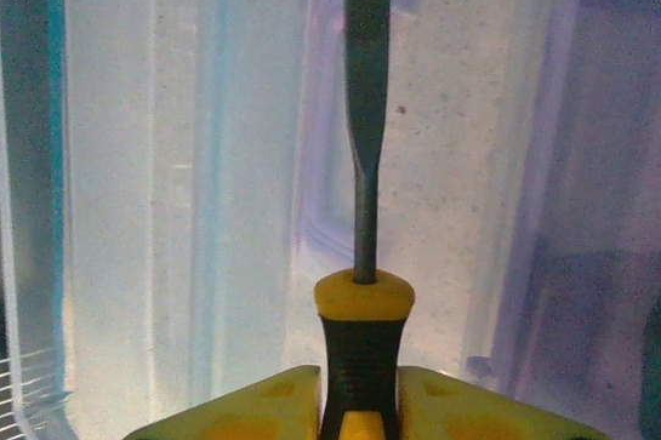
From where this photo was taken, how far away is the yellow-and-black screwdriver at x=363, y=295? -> 8.0cm
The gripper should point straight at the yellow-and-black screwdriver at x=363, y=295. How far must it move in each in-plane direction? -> right: 0.0cm / up: 2.5cm
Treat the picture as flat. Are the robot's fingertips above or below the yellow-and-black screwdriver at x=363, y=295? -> below
